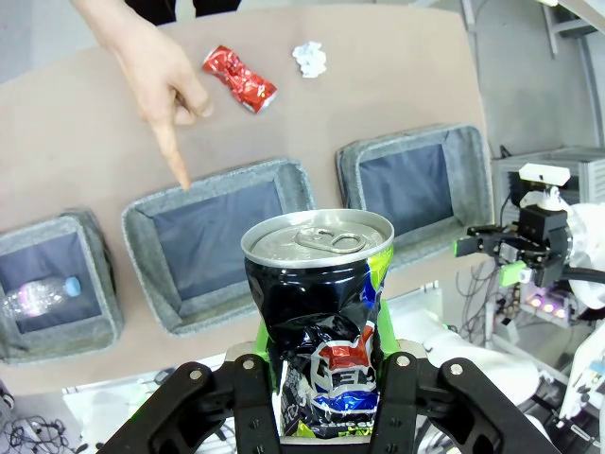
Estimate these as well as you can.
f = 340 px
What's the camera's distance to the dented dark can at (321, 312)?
106 mm
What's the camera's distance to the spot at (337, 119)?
594 mm
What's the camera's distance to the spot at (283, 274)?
103 mm
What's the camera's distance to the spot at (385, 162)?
627 mm
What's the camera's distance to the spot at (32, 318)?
482 mm
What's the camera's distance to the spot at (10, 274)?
456 mm
